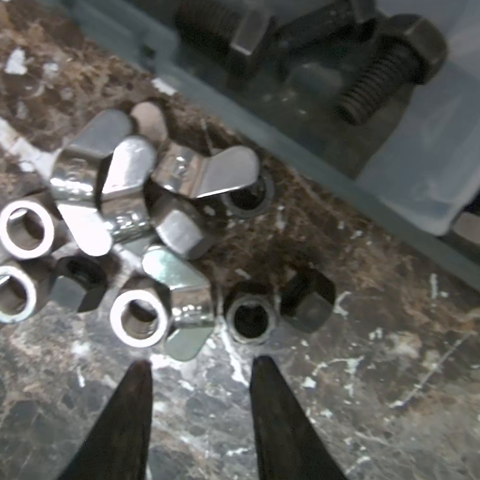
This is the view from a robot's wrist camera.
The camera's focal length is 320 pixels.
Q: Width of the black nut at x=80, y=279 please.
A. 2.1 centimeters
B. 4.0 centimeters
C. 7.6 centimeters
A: A
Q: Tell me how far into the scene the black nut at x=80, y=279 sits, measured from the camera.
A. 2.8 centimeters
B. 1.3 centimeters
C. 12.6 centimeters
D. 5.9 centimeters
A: C
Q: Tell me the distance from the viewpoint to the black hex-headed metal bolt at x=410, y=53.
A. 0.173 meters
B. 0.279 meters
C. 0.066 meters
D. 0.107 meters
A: D
